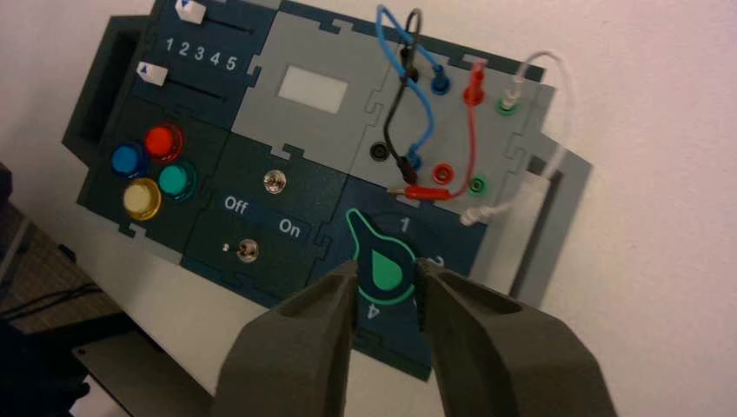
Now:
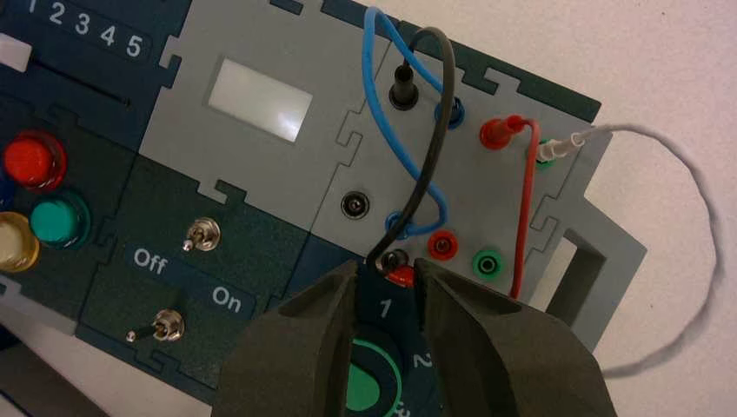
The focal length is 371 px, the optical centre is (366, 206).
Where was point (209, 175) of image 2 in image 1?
[278, 141]
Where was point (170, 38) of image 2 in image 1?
[254, 56]
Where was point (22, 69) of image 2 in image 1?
[160, 85]
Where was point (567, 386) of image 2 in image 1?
on the gripper
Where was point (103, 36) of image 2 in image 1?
[212, 59]
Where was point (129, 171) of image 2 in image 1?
[224, 144]
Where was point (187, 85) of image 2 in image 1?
[264, 84]
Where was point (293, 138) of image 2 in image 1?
[335, 111]
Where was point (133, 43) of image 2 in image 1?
[230, 61]
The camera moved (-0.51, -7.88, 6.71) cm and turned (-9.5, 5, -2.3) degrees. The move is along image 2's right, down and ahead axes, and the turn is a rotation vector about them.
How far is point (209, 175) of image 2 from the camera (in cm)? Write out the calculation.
In image 1: (278, 141)
Lens distortion: small
With the camera's turn undone = (278, 141) rotated by (9.5, -5, 2.3) degrees = (242, 68)
Parallax in y = 68 − 175 = -107 px
Pixels from centre = 68 − 206 = -138 px
Depth = (focal length × move down − pixels from centre × move ahead) / parallax = (371 × (-7.88) − (-138) × 6.71) / (-107) = (-2923.48 − (-925.98)) / (-107) = -1997.5 / (-107) = 18.7 cm
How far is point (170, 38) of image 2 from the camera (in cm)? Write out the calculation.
In image 1: (254, 56)
Lens distortion: small
With the camera's turn undone = (254, 56) rotated by (9.5, -5, 2.3) degrees = (214, -34)
Parallax in y = -34 − 38 = -72 px
Pixels from centre = -34 − 206 = -240 px
Depth = (focal length × move down − pixels from centre × move ahead) / parallax = (371 × (-7.88) − (-240) × 6.71) / (-72) = (-2923.48 − (-1610.4)) / (-72) = -1313.08 / (-72) = 18.2 cm
